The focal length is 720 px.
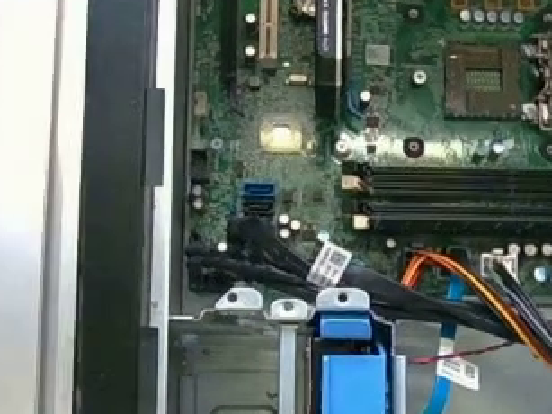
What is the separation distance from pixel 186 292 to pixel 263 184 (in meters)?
0.069

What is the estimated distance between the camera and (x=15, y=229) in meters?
0.408

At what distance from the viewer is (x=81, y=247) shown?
0.733ft

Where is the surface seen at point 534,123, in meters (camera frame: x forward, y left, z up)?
(0.386, -0.142, 0.046)

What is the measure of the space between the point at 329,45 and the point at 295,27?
0.080m

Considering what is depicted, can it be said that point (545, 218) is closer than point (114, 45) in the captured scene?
No

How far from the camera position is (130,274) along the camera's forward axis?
221mm

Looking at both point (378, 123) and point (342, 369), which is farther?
point (378, 123)

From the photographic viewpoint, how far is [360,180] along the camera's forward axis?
1.203 ft

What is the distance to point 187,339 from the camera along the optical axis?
38.5 cm

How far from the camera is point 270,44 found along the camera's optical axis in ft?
1.273

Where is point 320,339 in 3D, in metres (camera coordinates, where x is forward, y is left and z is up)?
(0.234, -0.015, -0.044)

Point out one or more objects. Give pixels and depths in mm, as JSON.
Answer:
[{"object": "green motherboard", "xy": [471, 54], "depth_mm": 394}]

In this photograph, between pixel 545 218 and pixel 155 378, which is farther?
pixel 545 218

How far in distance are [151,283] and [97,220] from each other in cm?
2.5

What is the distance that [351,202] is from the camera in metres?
0.375

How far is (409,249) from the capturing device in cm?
35.9

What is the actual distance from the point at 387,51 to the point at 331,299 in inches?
8.17
